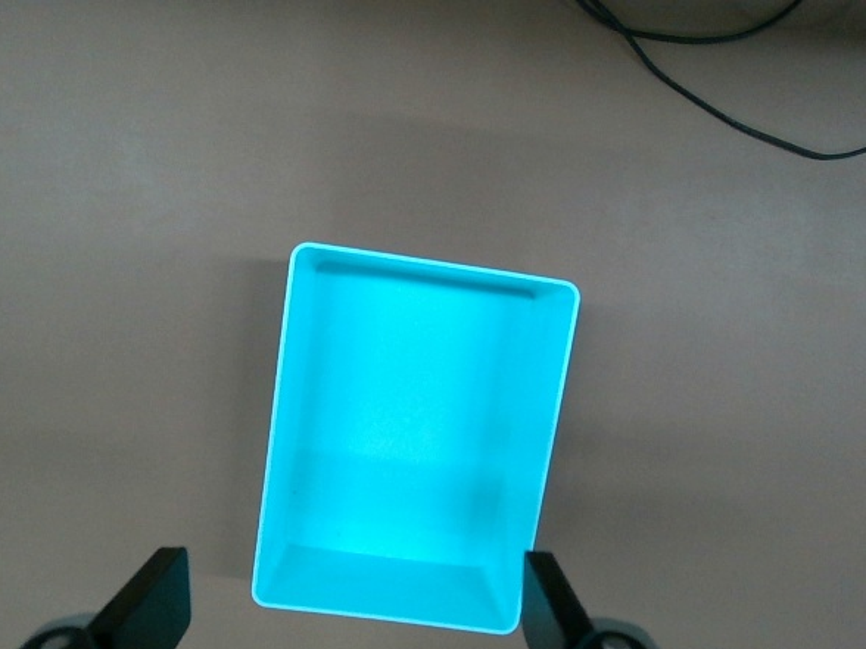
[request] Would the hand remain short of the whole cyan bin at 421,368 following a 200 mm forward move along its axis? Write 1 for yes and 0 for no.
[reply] 1
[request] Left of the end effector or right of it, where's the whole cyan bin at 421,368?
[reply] right
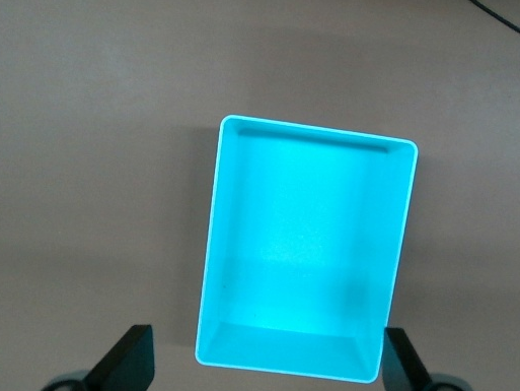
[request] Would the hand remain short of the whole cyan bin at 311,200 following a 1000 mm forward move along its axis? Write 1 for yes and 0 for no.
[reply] 0
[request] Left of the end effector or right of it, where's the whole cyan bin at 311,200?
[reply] right
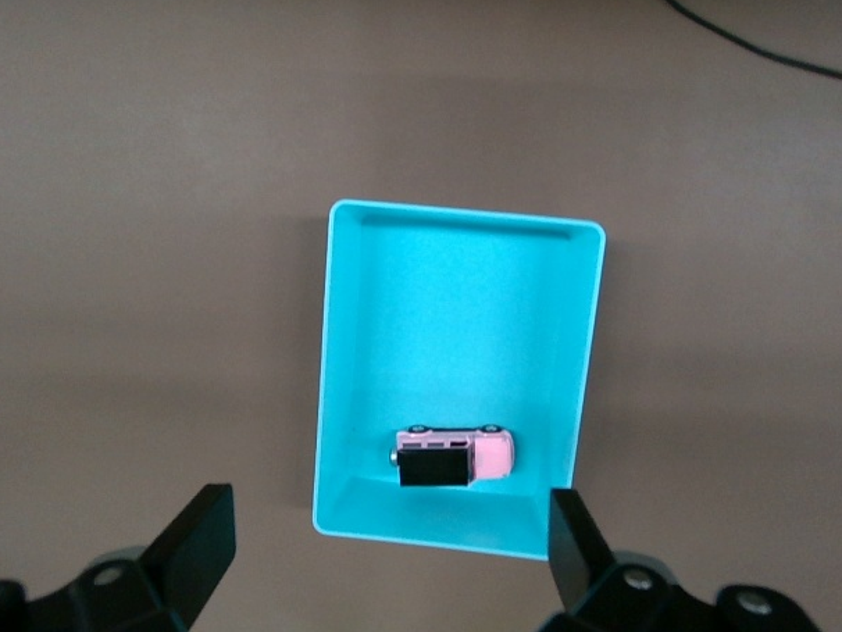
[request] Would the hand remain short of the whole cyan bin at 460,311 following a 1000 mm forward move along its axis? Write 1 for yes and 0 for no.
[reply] 0
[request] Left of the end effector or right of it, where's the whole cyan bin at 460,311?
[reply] right
